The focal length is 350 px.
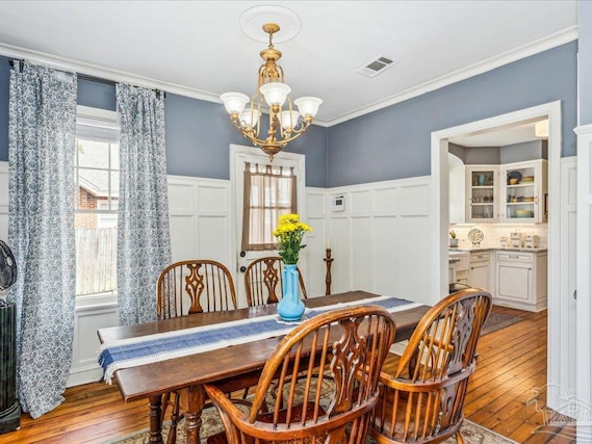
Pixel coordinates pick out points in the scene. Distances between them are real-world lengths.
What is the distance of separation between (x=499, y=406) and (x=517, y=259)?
355 centimetres

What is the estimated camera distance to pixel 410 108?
362 centimetres

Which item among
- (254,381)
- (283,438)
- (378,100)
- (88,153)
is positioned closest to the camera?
(283,438)

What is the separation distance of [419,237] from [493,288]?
3.14m

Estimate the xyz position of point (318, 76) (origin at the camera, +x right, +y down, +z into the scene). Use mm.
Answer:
(211, -1345, 3205)

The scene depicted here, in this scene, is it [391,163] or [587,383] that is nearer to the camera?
[587,383]

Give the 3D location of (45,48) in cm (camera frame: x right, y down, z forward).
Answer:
(-194, -134, 267)

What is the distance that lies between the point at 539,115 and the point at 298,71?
1953mm

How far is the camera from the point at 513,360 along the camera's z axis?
3407mm

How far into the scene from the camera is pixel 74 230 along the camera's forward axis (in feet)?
9.27

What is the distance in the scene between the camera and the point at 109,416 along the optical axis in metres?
2.49

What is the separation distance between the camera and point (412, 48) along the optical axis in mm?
2700

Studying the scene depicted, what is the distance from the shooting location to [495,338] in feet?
13.3

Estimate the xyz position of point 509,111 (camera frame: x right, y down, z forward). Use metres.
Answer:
(1.74, -0.90, 2.84)

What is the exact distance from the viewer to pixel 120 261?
3000mm

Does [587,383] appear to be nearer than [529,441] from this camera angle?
Yes

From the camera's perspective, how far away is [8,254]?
2.36 m

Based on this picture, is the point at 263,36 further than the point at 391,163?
No

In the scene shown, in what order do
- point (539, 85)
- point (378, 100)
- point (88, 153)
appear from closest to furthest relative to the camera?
point (539, 85) < point (88, 153) < point (378, 100)

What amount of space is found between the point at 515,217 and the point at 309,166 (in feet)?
12.4

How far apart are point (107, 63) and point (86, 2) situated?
2.85 ft

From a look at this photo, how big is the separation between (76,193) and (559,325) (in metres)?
4.01

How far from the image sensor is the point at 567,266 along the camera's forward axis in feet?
8.12
